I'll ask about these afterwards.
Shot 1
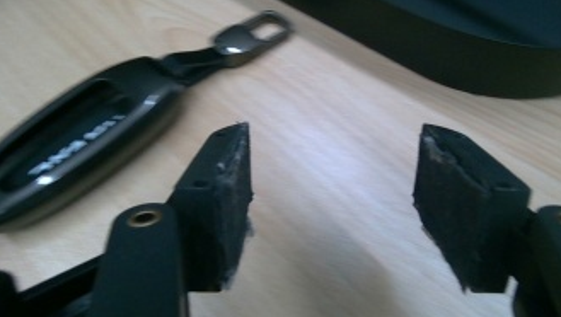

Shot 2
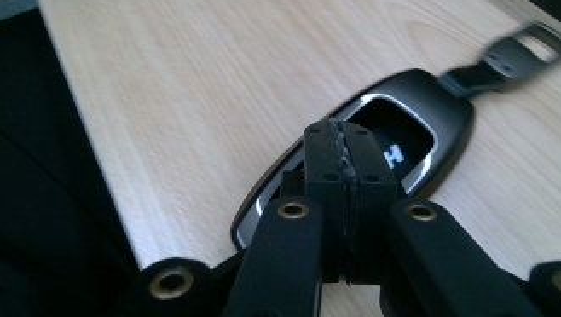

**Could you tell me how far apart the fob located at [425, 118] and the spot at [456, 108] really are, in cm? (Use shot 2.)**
1.6

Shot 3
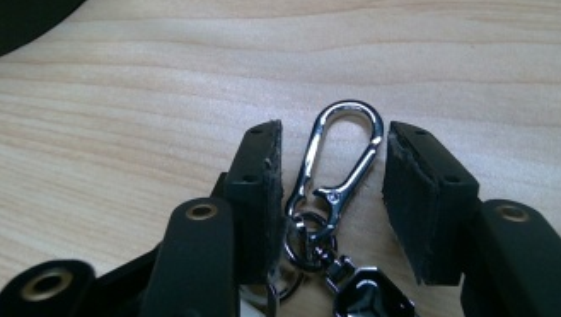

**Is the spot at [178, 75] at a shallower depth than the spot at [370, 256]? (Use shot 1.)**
no

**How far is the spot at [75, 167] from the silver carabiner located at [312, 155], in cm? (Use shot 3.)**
7.9

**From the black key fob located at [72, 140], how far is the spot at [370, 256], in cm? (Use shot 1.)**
11.3

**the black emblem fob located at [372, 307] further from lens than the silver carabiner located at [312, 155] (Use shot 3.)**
no

